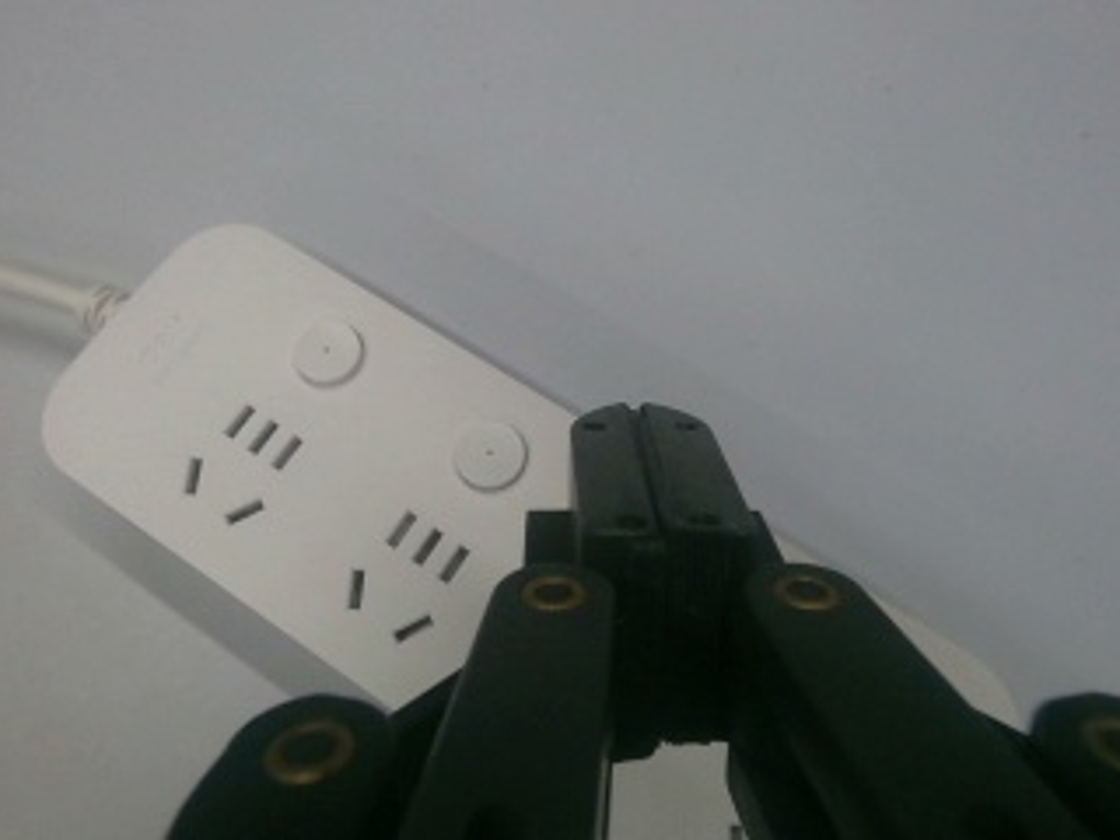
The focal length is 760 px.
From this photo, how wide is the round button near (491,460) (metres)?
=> 0.014m.
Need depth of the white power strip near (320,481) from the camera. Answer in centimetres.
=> 15.4cm.
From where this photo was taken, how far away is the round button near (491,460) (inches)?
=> 6.1in.
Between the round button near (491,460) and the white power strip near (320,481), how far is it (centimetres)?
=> 3.5cm.
